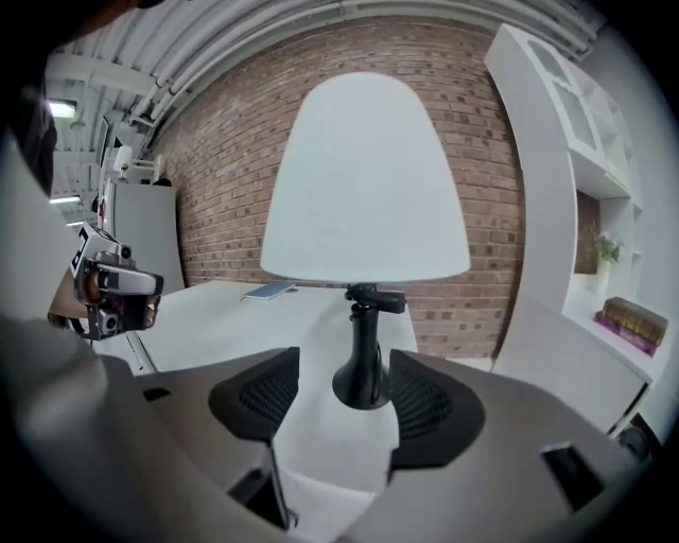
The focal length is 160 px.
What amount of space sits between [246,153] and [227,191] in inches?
9.97

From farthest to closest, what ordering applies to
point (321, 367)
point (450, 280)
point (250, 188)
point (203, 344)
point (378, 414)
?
1. point (250, 188)
2. point (450, 280)
3. point (203, 344)
4. point (321, 367)
5. point (378, 414)

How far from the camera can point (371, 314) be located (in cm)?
18.9

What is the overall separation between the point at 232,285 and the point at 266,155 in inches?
28.96

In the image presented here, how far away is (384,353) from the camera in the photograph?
0.298m

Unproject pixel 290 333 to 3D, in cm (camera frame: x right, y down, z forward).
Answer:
(-13.4, 15.6, 38.1)

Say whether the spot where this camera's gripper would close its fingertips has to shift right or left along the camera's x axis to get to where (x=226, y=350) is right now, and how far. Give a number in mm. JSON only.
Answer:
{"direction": "left", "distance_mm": 260}

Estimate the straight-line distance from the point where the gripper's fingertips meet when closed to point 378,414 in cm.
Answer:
16.4

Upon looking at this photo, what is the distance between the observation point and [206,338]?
32.8 cm

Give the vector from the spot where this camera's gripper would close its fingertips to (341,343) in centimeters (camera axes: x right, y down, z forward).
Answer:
(0.2, 10.5, 23.4)

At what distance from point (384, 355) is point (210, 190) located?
1306 millimetres

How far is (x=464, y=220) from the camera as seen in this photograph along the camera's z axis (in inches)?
21.46

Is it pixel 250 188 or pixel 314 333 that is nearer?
pixel 314 333

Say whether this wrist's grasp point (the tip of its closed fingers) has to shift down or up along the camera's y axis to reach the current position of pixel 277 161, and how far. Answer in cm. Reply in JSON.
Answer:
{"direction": "up", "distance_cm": 60.8}

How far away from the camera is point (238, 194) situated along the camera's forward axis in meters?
0.767

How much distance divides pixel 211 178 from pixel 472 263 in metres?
1.555

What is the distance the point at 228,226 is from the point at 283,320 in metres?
0.773

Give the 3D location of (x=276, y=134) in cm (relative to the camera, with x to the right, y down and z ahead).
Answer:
(-34.5, -71.6, 64.0)

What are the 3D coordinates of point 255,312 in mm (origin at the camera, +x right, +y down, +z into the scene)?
(-297, 135, 492)

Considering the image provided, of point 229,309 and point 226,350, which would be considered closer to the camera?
point 226,350

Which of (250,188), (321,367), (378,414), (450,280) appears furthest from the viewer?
(250,188)

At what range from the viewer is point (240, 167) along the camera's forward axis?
728 mm

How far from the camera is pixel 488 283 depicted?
567 mm

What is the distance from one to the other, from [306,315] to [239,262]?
668 millimetres

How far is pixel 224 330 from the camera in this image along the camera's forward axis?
0.375m

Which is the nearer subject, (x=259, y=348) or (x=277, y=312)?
(x=259, y=348)

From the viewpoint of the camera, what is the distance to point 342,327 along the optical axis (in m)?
0.405
